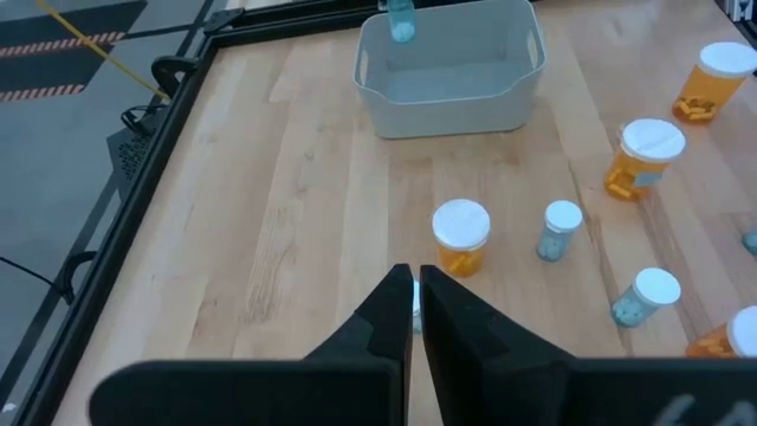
sensor-to-bottle near (402, 19) distance ... 329 mm
gripper-frame vertical shift to the bottle near (402, 19) ... Up by 103 mm
